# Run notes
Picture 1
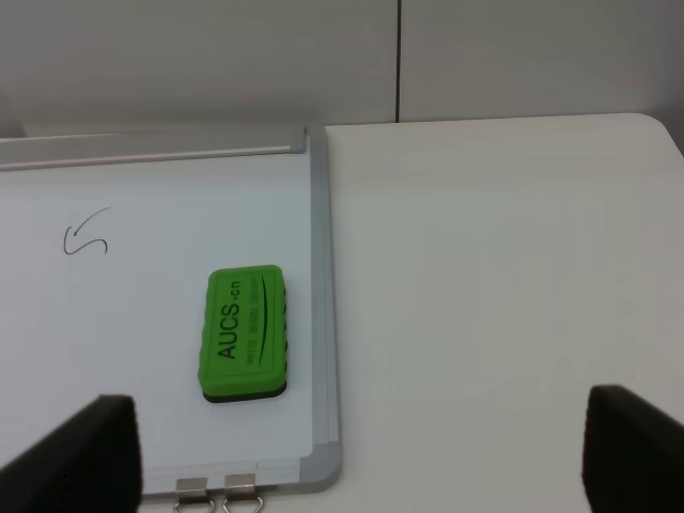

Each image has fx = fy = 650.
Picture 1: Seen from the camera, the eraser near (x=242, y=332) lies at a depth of eighteen inches.
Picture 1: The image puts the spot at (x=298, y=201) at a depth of twenty-three inches.
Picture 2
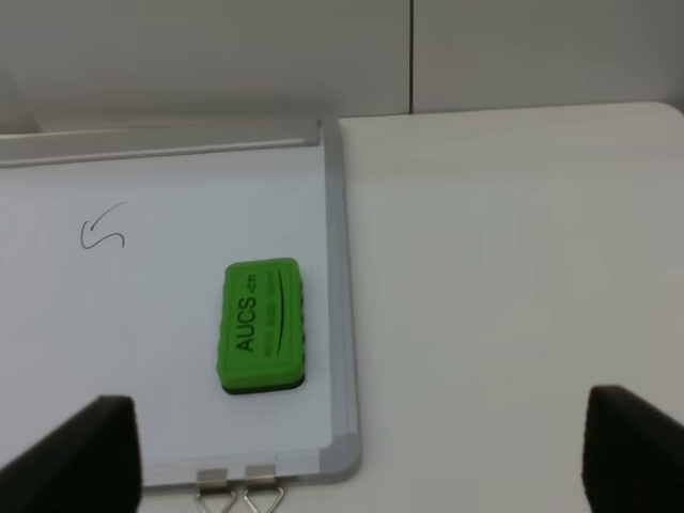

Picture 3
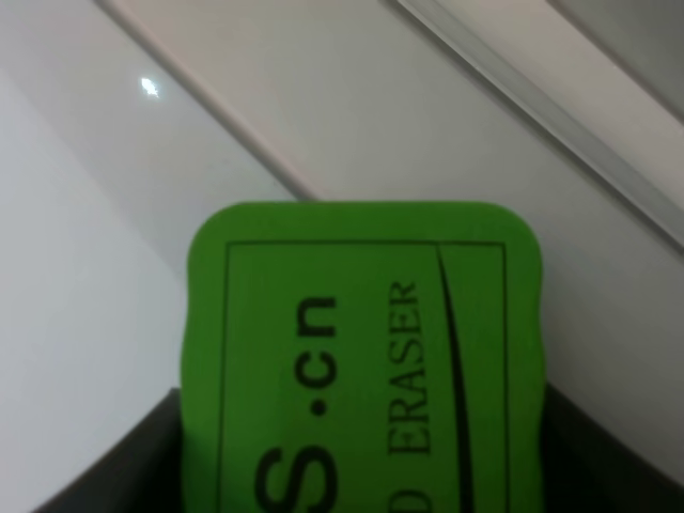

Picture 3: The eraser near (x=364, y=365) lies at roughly four inches from the camera.
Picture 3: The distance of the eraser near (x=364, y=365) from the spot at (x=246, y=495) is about one inch.
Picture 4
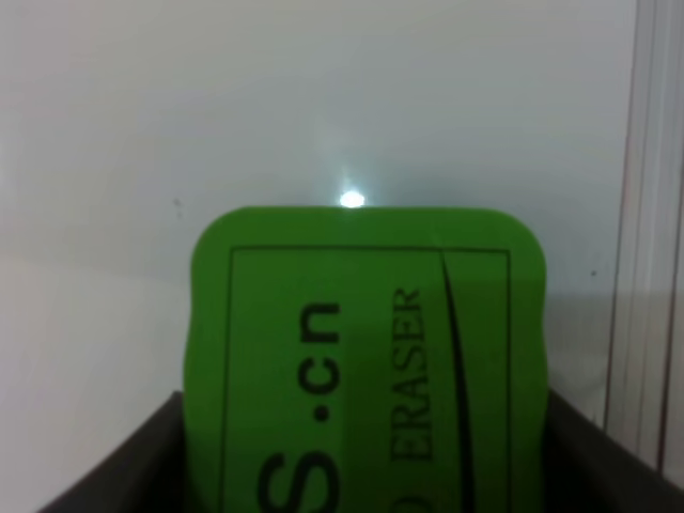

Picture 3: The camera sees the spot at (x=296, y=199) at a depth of five inches.
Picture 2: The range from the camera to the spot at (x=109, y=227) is twenty-two inches.
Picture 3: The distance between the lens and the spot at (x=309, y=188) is five inches.
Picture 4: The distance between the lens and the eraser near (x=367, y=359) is four inches.
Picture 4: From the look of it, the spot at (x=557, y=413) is four inches from the camera.
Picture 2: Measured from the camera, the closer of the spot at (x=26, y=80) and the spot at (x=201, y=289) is the spot at (x=201, y=289).
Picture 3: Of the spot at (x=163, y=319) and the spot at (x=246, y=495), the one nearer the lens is the spot at (x=246, y=495).
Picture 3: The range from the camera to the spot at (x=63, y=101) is five inches.
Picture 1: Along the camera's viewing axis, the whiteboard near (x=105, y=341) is nineteen inches out.
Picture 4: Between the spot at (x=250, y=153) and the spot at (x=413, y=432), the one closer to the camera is the spot at (x=413, y=432).
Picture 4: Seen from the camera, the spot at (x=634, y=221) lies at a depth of six inches.
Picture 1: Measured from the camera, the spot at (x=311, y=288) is twenty inches away.
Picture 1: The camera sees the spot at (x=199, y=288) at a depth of twenty inches.
